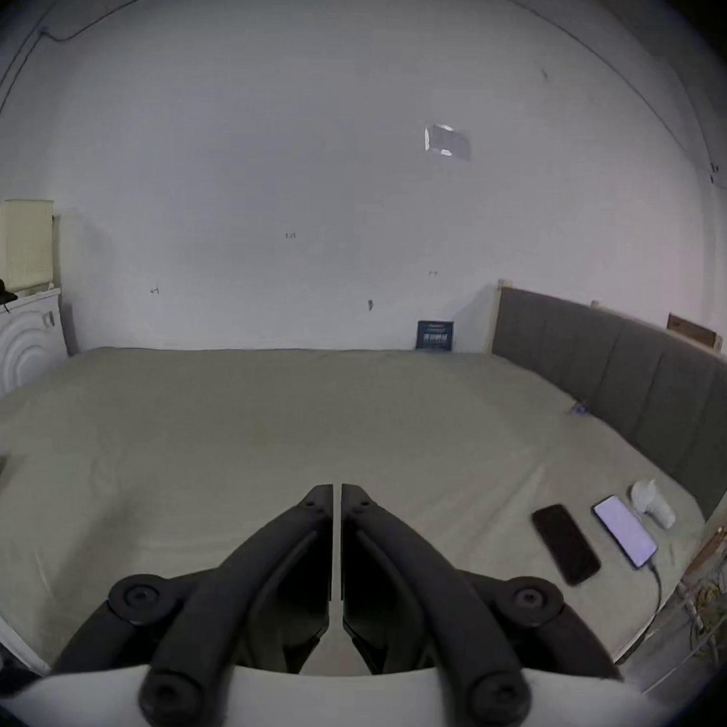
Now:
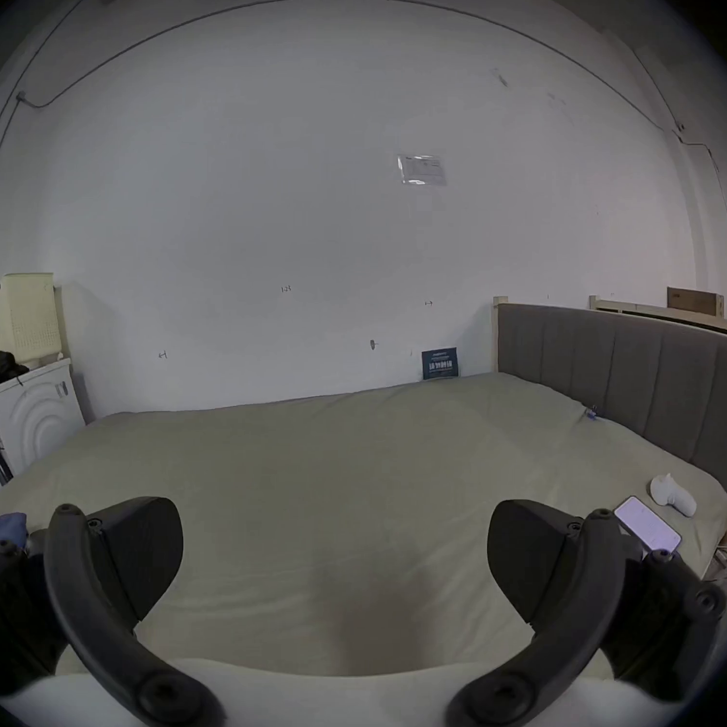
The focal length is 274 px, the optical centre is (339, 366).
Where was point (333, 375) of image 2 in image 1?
[326, 331]
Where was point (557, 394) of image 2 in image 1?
[548, 385]
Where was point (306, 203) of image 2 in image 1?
[325, 155]
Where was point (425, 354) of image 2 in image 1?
[421, 324]
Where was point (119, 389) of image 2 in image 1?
[106, 324]
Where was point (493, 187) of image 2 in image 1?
[516, 174]
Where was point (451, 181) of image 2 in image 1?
[475, 159]
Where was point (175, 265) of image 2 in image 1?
[180, 200]
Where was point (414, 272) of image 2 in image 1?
[423, 240]
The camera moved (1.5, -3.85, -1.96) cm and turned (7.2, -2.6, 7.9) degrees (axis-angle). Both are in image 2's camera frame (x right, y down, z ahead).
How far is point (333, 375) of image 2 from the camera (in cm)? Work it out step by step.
Match in image 1: (326, 331)
Lens distortion: small
With the camera's turn undone = (326, 331) rotated by (-7.2, 2.6, -7.9) degrees = (336, 367)
Parallax in y = 367 − 375 = -8 px, too small to triangulate
Estimated depth ≈ 120.0 cm
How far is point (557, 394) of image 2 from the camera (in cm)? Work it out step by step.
Match in image 1: (548, 385)
Lens distortion: too large to triangulate
Estimated depth ≈ 69.9 cm
